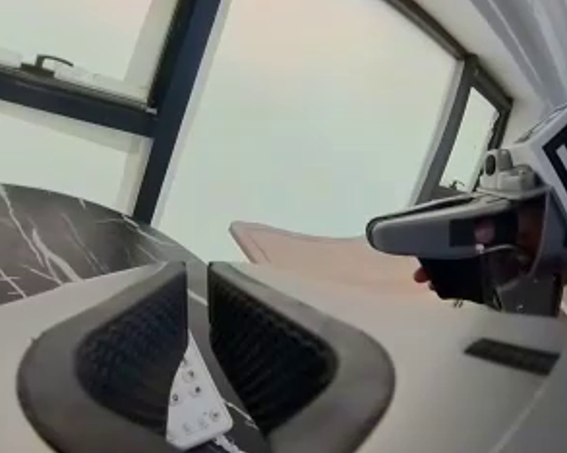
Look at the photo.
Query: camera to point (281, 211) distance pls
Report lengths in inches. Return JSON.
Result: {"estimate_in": 53.4}
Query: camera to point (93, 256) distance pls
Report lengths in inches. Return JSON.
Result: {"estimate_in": 18.3}
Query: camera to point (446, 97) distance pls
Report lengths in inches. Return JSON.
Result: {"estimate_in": 63.5}
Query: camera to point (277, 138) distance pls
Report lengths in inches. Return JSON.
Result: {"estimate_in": 45.4}
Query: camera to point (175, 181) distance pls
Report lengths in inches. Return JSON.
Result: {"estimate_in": 40.5}
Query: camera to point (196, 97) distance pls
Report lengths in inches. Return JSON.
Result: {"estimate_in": 35.6}
